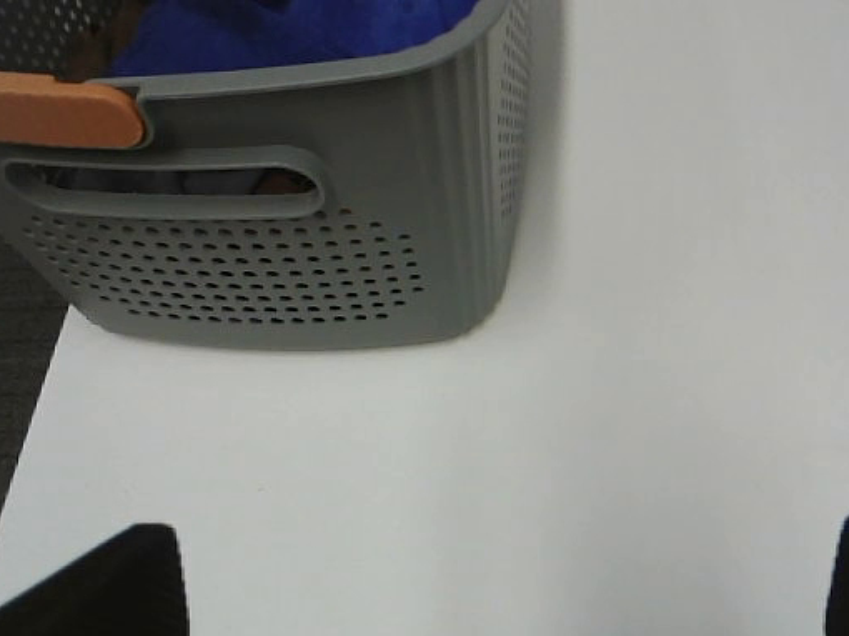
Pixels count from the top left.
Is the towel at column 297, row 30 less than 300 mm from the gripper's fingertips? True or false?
False.

